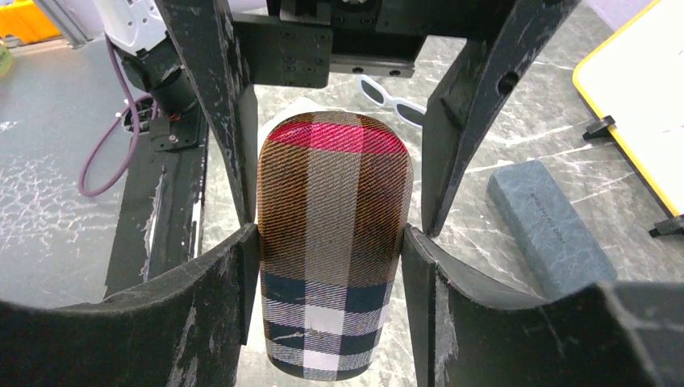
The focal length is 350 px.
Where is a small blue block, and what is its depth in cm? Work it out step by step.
Location: (569, 262)
Endpoints: (520, 247), (575, 212)
Apparent size = sqrt((575 - 520)**2 + (247 - 212)**2) = 65 px
Physical size ~ 7.3 cm
Depth = focal length * physical size / apparent size = 350 * 7.3 / 65 = 39.3 cm
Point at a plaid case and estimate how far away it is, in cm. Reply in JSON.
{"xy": [335, 171], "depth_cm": 12.4}
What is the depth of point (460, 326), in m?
0.08
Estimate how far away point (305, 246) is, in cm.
13.9
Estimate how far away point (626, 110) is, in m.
0.45
